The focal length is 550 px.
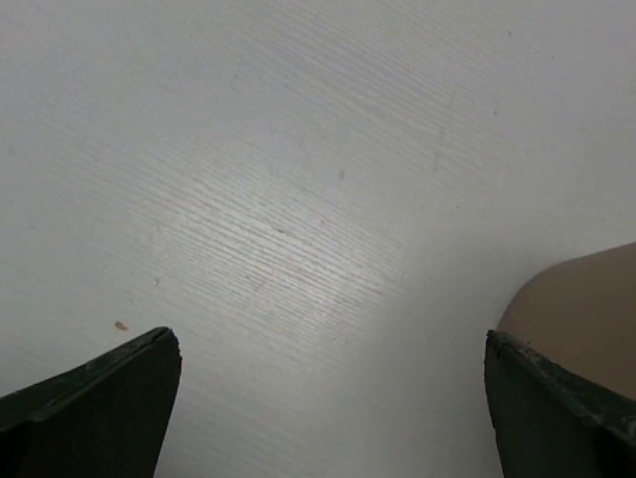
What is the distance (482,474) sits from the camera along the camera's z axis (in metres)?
0.33

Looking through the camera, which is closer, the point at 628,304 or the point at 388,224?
the point at 628,304

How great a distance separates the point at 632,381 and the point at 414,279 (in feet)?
0.50

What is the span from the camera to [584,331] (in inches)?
9.90

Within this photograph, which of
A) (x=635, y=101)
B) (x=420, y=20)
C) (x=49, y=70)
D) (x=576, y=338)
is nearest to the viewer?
(x=576, y=338)

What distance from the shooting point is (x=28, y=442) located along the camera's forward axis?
0.08m

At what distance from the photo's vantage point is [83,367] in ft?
0.37

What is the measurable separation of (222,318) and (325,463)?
10.2cm

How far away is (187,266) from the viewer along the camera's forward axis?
308mm

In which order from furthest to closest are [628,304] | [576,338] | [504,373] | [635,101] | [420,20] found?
1. [635,101]
2. [420,20]
3. [576,338]
4. [628,304]
5. [504,373]

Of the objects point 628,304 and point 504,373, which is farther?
point 628,304

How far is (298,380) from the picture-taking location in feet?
1.02

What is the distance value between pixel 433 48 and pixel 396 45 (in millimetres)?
26

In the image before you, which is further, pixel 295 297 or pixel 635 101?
pixel 635 101

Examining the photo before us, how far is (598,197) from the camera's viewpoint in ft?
1.26

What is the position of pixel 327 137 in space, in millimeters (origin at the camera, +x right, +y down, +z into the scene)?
(6, -61, 341)

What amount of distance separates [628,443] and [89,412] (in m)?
0.09

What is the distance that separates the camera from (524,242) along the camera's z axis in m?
0.36

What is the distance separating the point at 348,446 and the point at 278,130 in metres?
0.19

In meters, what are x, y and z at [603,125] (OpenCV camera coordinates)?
(0.208, -0.082, 0.395)

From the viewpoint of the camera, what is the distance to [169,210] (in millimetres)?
311

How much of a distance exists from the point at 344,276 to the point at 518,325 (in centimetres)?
10.8

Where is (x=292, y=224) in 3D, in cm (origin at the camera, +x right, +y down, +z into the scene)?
(-1.4, -0.8, 32.7)
